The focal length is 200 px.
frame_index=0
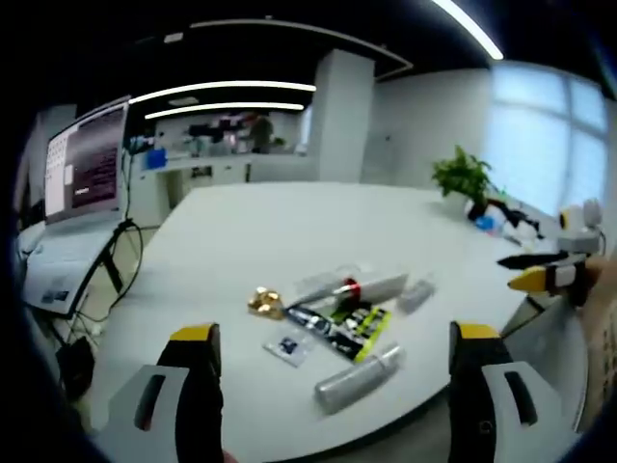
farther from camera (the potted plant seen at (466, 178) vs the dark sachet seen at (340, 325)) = potted plant
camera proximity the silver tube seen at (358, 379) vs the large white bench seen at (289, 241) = silver tube
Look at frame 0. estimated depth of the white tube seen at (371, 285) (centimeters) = 33
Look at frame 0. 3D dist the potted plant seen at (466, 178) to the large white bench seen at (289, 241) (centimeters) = 90
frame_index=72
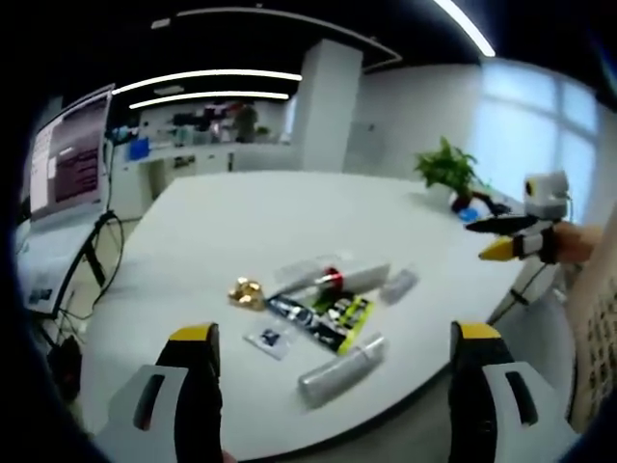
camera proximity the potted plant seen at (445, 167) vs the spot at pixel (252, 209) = spot at pixel (252, 209)
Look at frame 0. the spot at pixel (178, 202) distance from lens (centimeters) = 237
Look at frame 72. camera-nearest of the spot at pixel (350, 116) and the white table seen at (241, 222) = white table seen at (241, 222)
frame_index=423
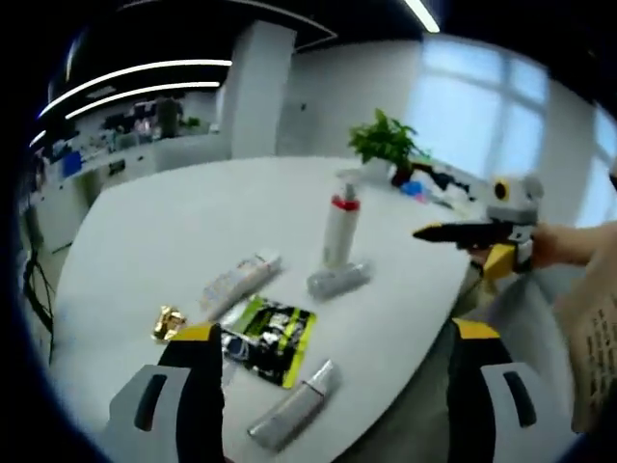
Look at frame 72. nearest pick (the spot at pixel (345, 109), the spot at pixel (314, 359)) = spot at pixel (314, 359)
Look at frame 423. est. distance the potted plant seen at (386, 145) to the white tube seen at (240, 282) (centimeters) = 87
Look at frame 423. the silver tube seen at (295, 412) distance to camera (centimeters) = 13
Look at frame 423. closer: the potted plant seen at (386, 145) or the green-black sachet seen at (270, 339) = green-black sachet
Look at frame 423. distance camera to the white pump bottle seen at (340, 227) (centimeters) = 32
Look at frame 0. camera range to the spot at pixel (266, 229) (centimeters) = 57
